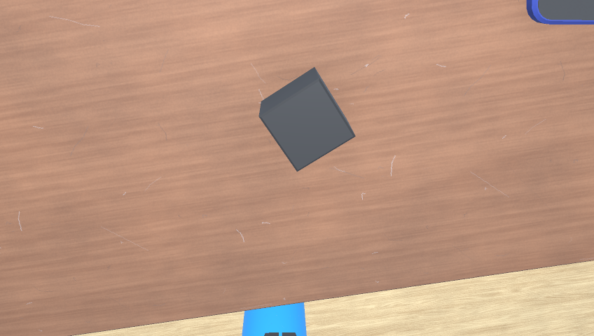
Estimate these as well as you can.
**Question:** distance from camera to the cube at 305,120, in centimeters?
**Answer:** ~19.9 centimeters

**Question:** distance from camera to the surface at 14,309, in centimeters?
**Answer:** ~26.5 centimeters

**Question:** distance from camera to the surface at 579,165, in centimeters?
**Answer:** ~24.5 centimeters

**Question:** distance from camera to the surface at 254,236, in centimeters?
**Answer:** ~25.4 centimeters

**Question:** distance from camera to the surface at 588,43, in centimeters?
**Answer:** ~22.2 centimeters

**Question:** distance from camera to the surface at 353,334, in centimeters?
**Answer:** ~114.6 centimeters

